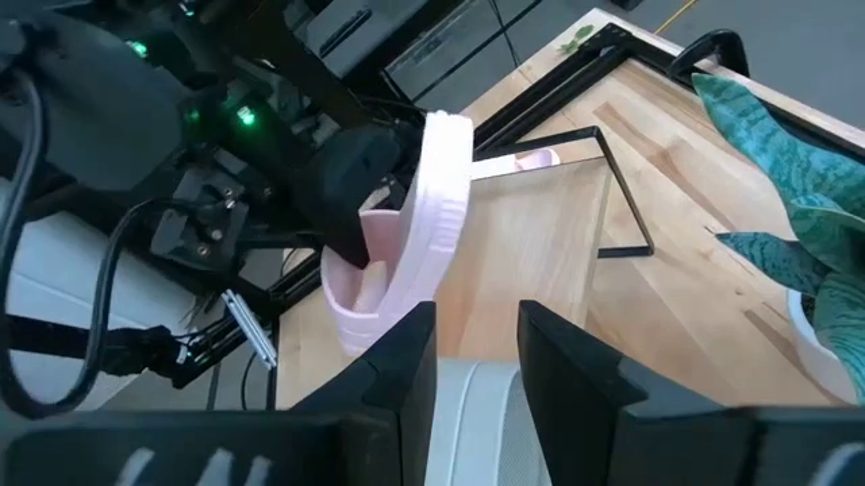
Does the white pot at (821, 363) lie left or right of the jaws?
Right
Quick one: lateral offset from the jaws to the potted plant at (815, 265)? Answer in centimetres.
Right by 19.4 centimetres
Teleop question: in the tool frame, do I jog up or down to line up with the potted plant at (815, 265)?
Down
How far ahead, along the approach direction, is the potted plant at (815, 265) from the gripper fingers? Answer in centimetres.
Approximately 12.3 centimetres
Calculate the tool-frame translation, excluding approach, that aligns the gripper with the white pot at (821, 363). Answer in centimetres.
Right by 24.2 centimetres, then down by 12.1 centimetres
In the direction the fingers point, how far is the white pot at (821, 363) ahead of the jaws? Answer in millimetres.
Approximately 148 millimetres
